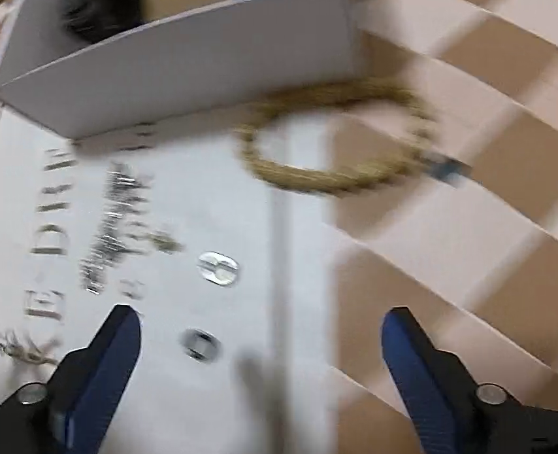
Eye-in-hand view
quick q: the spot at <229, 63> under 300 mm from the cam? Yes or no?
yes

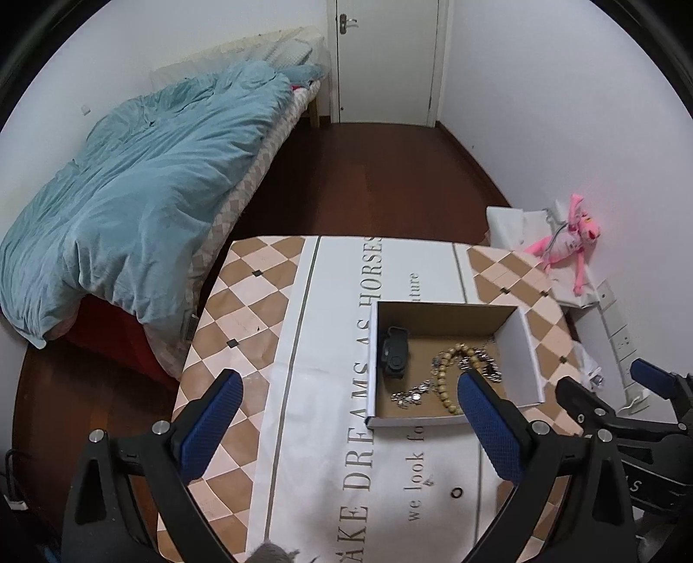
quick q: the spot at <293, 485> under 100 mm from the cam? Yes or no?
no

